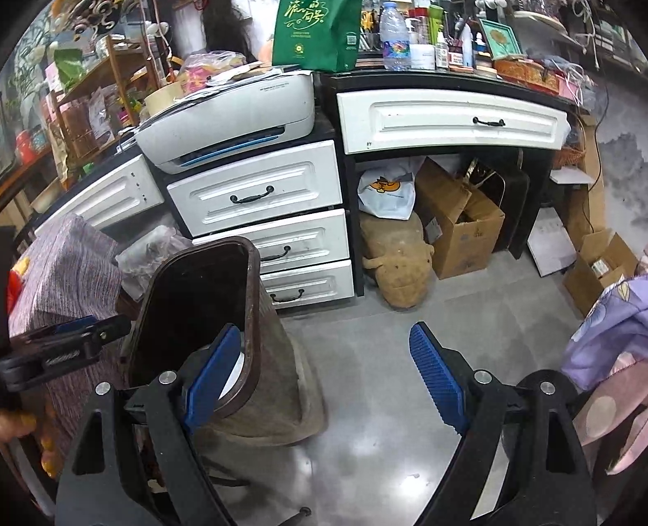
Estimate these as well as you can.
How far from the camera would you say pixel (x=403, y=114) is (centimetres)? 47.5 cm
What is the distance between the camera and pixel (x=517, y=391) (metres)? 0.061 m
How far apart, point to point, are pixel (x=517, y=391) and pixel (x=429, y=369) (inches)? 1.5 in
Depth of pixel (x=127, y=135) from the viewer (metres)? 0.539 m
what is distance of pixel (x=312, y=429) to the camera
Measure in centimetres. 54.5 cm
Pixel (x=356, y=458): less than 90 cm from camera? yes
